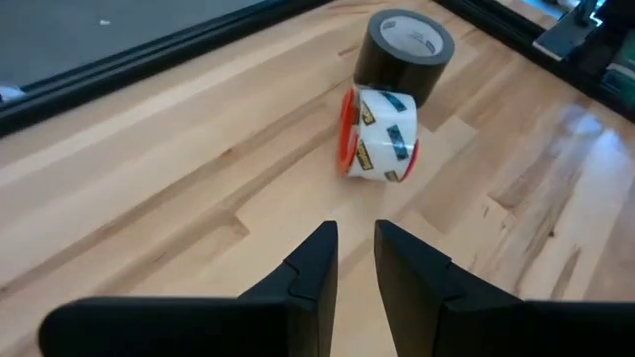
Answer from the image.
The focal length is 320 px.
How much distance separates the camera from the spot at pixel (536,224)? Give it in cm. 35.2 cm
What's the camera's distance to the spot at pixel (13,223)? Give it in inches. 10.6 in
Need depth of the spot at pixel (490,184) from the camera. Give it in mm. 374 mm
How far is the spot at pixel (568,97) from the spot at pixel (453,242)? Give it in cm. 35.9 cm
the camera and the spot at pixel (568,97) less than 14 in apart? no
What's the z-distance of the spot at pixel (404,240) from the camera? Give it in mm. 86 mm
